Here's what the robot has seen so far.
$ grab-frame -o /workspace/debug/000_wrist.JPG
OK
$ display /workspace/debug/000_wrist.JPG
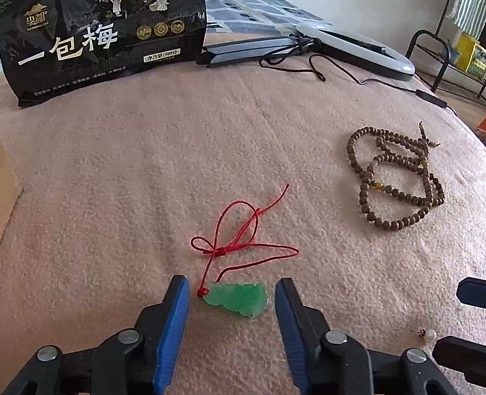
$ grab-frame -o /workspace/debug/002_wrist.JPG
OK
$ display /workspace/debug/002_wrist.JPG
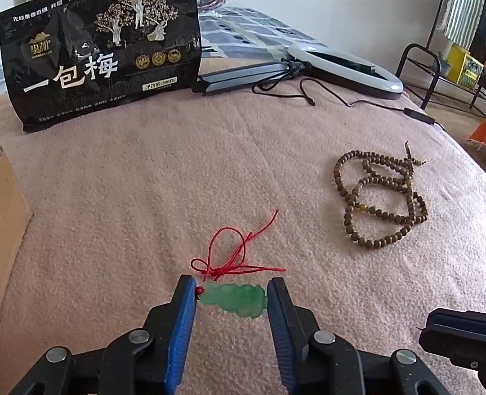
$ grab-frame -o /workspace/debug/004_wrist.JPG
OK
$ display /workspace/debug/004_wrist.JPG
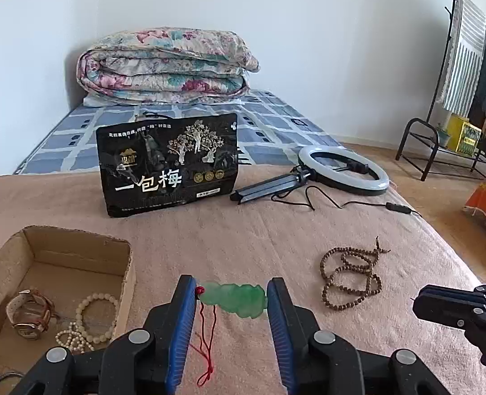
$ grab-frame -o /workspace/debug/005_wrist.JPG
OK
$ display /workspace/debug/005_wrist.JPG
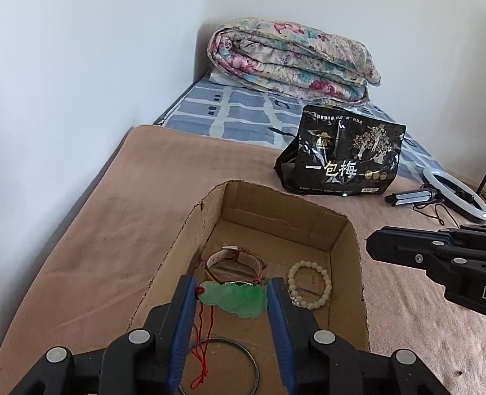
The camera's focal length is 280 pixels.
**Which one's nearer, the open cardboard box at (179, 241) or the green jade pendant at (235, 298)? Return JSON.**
{"result": "green jade pendant"}

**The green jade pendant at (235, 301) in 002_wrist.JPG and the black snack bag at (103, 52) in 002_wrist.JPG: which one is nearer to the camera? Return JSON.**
{"result": "green jade pendant"}

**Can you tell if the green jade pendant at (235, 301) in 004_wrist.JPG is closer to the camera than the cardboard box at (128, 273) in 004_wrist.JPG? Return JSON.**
{"result": true}

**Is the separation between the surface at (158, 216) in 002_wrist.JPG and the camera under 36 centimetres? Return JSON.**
{"result": true}

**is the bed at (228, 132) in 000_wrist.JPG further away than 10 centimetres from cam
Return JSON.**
{"result": true}

